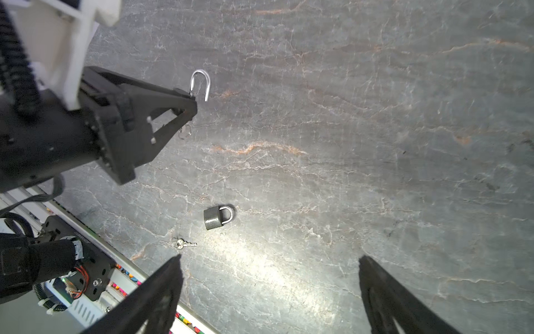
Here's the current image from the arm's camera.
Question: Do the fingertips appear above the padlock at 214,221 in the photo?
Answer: No.

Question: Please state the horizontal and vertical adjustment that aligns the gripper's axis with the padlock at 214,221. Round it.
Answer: 9 cm to the left, 14 cm down.

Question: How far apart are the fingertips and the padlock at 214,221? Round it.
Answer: Around 24 cm.

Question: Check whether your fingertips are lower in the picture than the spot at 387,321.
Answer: No.

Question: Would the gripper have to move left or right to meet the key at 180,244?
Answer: Left.

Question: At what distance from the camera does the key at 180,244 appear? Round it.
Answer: Around 33 cm.

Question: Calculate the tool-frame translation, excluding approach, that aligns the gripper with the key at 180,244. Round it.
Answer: 16 cm to the left, 19 cm down.

